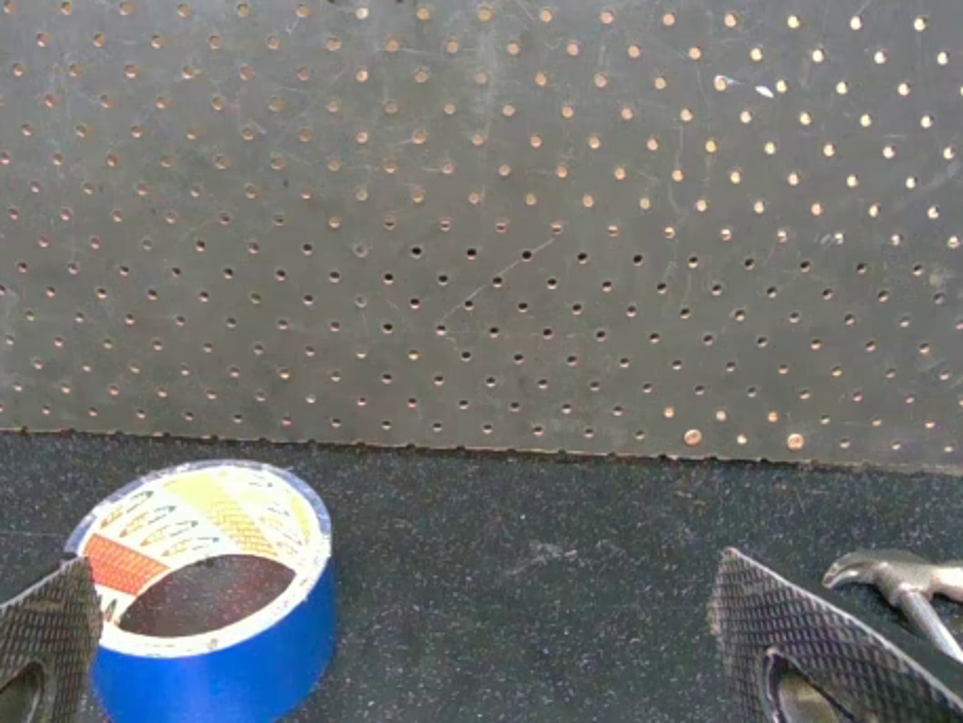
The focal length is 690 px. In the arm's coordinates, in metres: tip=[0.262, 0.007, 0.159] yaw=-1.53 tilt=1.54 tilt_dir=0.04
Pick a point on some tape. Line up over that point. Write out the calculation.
Tape: pixel (209, 584)
Spot straight below the gripper: below the picture
Error right in the picture ~ -0.081 m
Error up in the picture ~ 0.124 m
Picture right, in the arm's axes = (cos(yaw), sin(yaw)) = (cos(-1.53), sin(-1.53)) = (0.041, -0.999)
Picture up, in the arm's axes = (-sin(yaw), cos(yaw)) = (0.999, 0.041)
Move = error right * picture right + error up * picture up = -0.081 * (0.041, -0.999) + 0.124 * (0.999, 0.041) = (0.121, 0.086) m
Target = tip + move = (0.262, 0.007) + (0.121, 0.086) = (0.383, 0.093) m
Length of the move = sqrt(0.121**2 + 0.086**2) = 0.148 m
Lined up before moving (within 0.02 m)? 0.148 >= 0.02, so no
